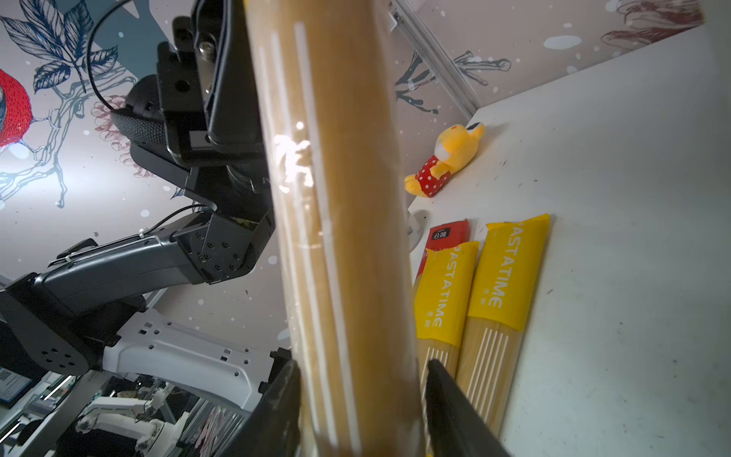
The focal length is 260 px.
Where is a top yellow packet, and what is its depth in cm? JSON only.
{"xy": [508, 264], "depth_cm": 33.2}
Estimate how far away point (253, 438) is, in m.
0.061
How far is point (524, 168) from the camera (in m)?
0.454
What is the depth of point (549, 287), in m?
0.303
